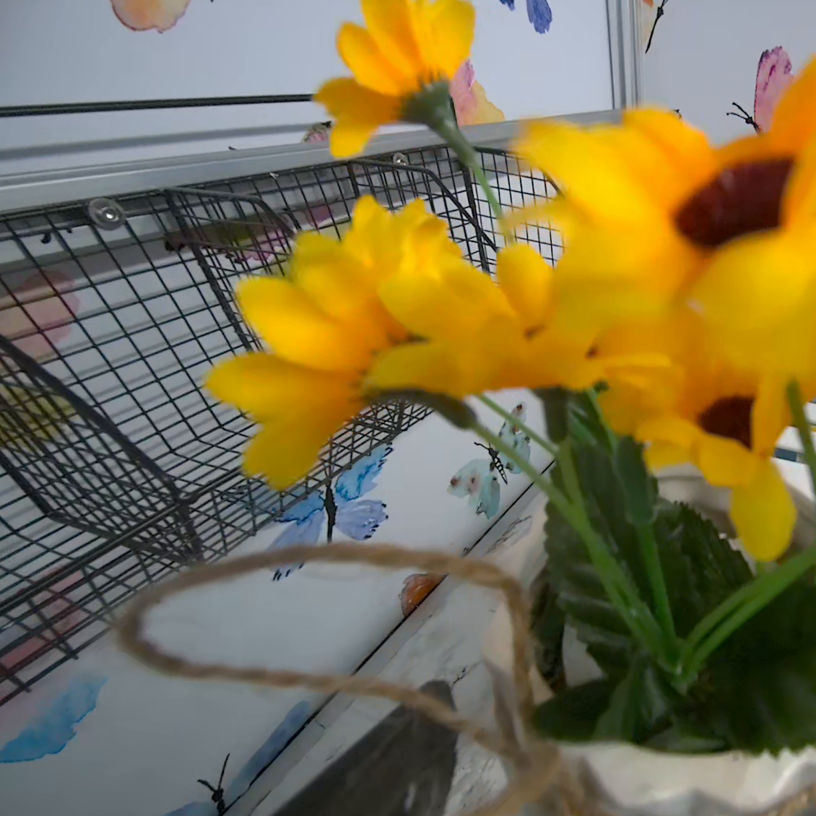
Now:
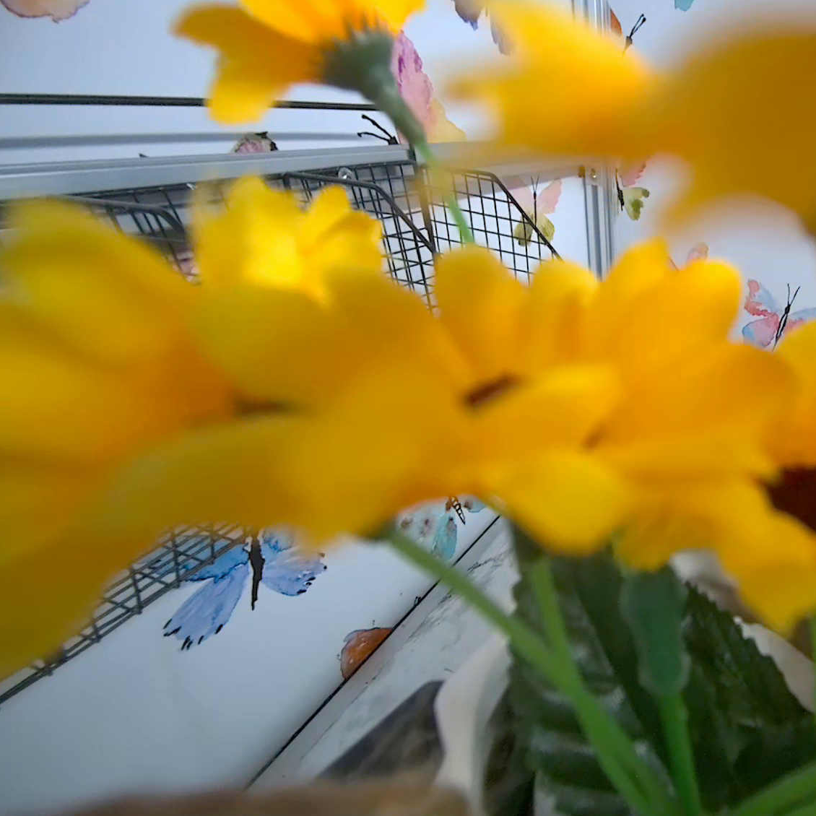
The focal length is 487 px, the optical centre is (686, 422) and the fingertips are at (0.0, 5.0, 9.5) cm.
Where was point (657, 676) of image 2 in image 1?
[635, 513]
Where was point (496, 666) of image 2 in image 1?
[536, 545]
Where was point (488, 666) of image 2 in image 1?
[530, 545]
